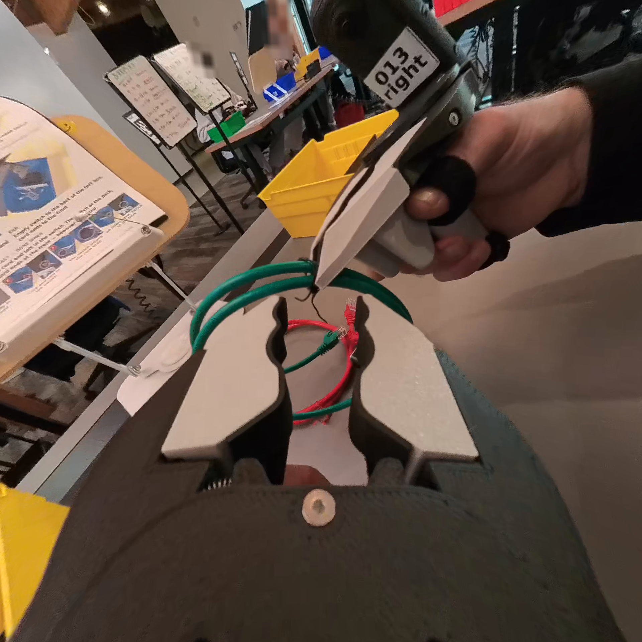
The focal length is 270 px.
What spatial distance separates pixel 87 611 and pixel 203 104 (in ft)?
6.420

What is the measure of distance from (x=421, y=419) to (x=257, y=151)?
2.898 metres

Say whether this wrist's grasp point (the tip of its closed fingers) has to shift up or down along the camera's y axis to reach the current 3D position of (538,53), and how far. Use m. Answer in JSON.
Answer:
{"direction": "up", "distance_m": 1.830}

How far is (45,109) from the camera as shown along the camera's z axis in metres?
3.117

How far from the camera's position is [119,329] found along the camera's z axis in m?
2.520

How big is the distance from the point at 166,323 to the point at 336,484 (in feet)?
1.577

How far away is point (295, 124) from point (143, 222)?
347.3 cm

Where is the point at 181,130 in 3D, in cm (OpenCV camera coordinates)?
(-70.7, -96.2, 136.1)

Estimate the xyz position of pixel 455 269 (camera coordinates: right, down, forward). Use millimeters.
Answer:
(97, -37, 195)

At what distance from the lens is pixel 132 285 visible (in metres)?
3.141

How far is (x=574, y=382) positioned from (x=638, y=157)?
0.148 metres

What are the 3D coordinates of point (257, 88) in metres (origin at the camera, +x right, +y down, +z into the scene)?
(-0.514, -1.875, 2.172)

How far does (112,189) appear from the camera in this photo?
14.04 inches

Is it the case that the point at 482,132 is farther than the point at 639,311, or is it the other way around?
the point at 639,311

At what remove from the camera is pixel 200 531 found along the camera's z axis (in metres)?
0.046

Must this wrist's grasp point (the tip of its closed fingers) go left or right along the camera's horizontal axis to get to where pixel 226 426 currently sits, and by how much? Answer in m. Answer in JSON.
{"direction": "left", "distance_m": 0.024}

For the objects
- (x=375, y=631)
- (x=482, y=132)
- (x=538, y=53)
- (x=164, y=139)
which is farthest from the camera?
(x=538, y=53)

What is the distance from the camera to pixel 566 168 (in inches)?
6.65

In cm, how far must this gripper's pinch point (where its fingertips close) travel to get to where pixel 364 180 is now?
8.3

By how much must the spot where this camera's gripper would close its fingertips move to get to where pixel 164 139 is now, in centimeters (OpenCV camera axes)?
(-75.8, -86.8, 116.2)

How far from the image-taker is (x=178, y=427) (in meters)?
0.067

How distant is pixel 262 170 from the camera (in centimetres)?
261.2

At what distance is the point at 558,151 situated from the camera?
0.161 m

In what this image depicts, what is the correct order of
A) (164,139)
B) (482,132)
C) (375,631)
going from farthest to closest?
(164,139)
(482,132)
(375,631)

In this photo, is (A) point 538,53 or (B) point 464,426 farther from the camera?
(A) point 538,53

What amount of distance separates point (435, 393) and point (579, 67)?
9.947 ft

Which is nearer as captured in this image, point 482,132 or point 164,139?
point 482,132
